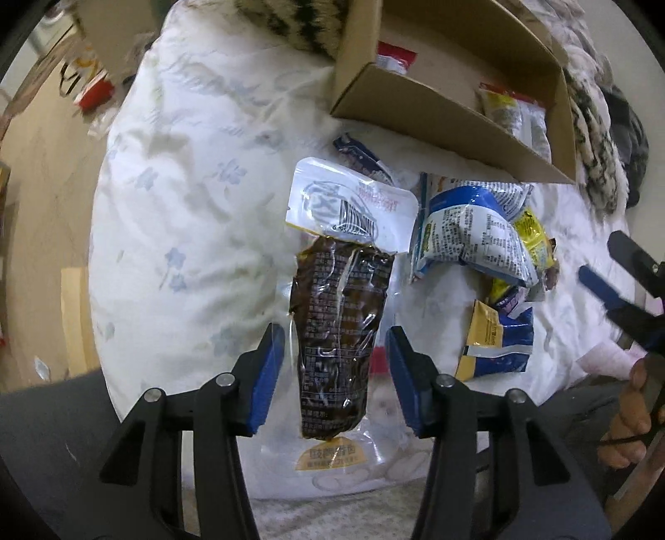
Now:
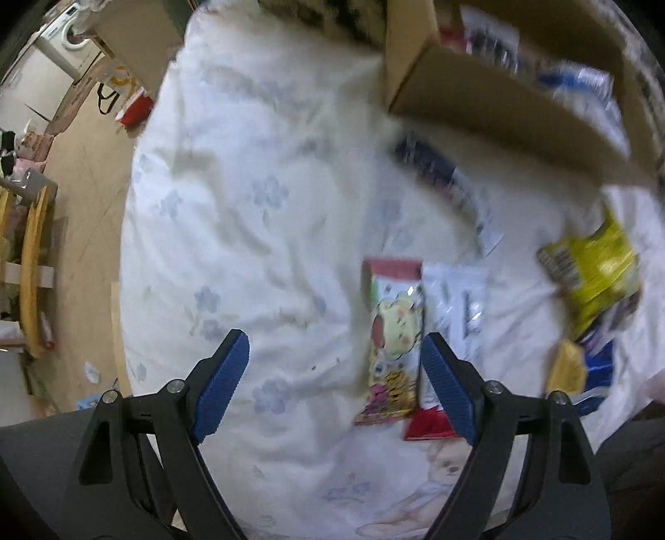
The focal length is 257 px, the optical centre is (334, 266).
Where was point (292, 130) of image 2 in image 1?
[252, 123]
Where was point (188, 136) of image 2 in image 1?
[167, 121]
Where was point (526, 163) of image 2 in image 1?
[446, 160]
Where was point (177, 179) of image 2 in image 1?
[152, 158]
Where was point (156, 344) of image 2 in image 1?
[127, 302]
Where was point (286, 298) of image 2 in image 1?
[241, 255]
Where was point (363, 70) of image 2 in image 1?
[315, 78]
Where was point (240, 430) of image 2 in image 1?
[201, 376]
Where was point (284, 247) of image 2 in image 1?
[241, 216]
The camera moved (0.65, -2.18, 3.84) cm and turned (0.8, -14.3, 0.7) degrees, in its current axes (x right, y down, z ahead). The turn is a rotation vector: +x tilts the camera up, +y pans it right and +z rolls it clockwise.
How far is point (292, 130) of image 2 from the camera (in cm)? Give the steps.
Same point in image 1: (252, 123)
Lens distortion: too large to triangulate
Estimated depth ≈ 15.2 cm
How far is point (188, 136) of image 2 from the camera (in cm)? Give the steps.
Same point in image 1: (167, 121)
Lens distortion: too large to triangulate
Estimated depth ≈ 14.2 cm
